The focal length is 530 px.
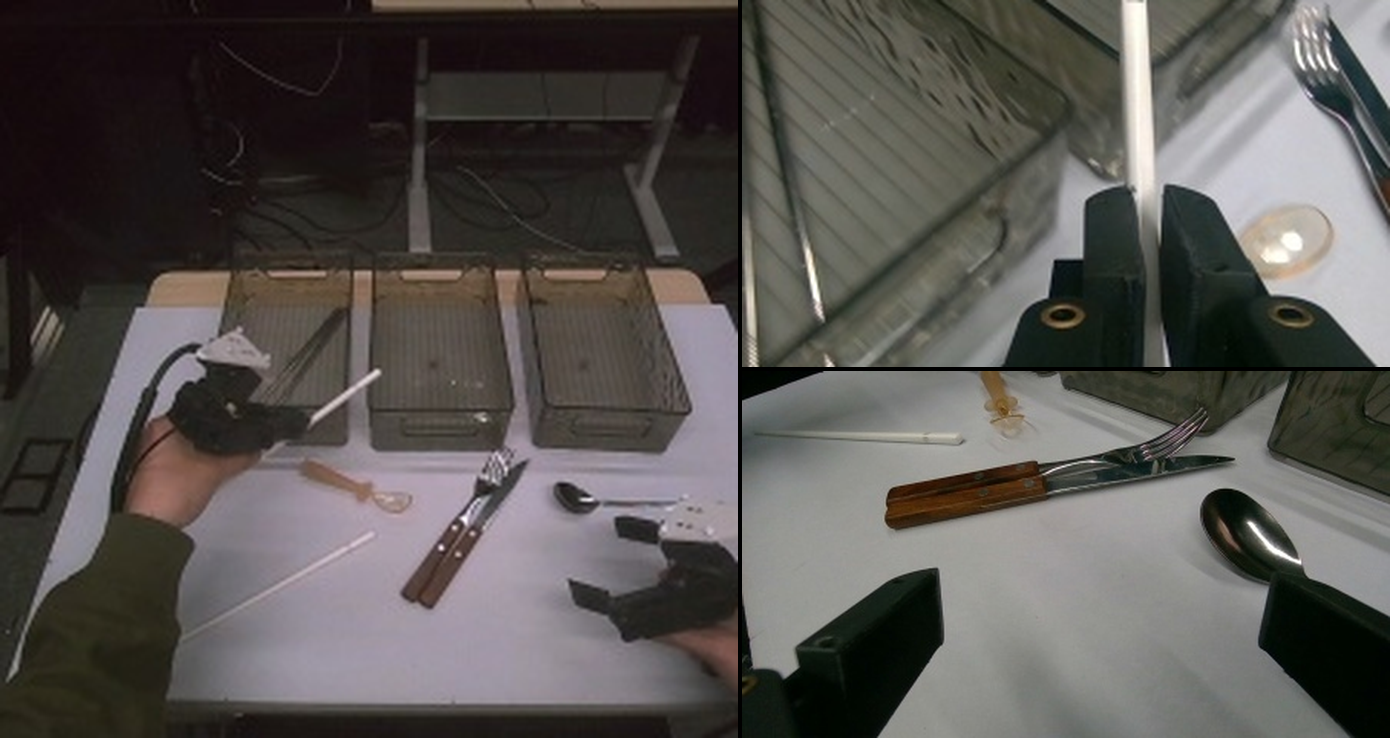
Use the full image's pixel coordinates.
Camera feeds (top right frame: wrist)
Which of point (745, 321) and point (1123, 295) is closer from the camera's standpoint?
point (1123, 295)

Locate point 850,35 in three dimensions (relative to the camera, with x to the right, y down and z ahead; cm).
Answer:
(-10.6, -7.3, 26.8)

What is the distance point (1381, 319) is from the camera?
8.57 inches

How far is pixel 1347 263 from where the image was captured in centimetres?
23.0

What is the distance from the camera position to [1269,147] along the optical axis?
0.26m

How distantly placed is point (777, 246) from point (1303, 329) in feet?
0.69

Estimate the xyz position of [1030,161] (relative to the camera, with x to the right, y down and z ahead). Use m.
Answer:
(-0.010, -0.006, 0.157)

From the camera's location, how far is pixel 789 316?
0.664 ft

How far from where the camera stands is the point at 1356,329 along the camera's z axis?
21.5 centimetres

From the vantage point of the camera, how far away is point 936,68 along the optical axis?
223 mm

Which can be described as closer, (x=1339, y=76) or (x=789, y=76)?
(x=789, y=76)

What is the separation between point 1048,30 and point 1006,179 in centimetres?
6.9

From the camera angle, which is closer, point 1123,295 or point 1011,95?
point 1123,295

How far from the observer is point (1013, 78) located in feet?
0.60

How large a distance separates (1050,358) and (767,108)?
0.23 m

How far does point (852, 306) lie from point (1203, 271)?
0.309 feet

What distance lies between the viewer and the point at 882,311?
0.15 meters
